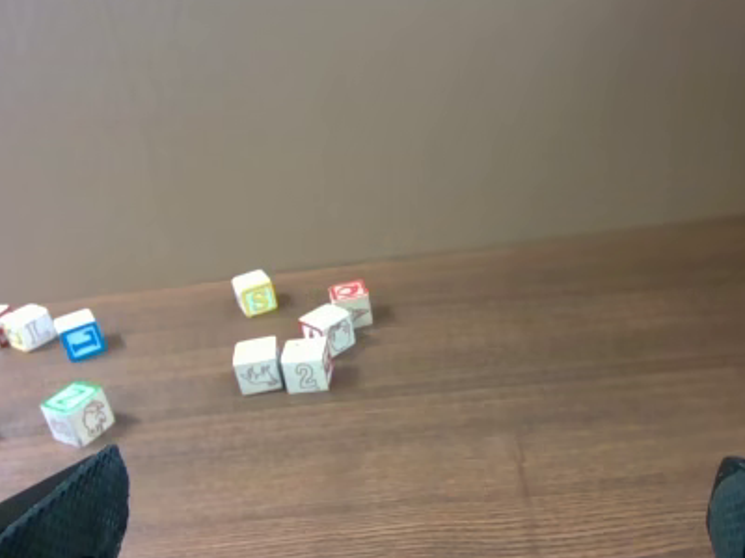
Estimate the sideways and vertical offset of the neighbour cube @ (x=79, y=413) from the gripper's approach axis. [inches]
9.1 in left, 7.5 in down
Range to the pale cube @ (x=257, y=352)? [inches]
17.5 in
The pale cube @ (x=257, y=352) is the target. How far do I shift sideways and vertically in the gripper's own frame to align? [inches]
4.7 in left, 6.8 in down
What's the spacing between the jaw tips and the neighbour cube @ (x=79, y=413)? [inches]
15.5 in
